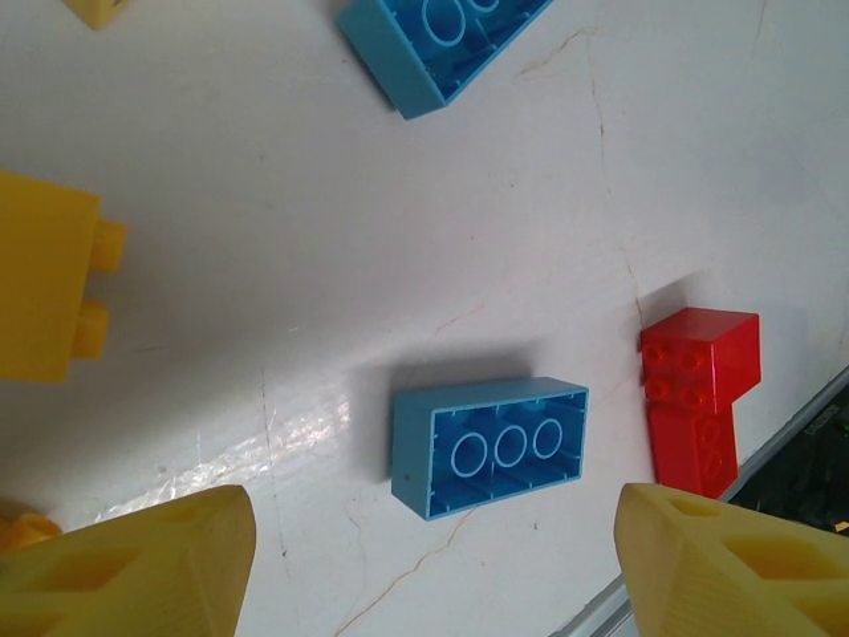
Suppose the upturned blue lego at (491, 447) leans over sideways onto the red lego at (699, 396). Which side of the upturned blue lego at (491, 447) should be propped, left or right, camera's view?
right

When the red lego at (699, 396) is spotted after the upturned blue lego at (491, 447) during a straight side-to-side glance across the photo, toward which side, left or right, is the glance moving?
right

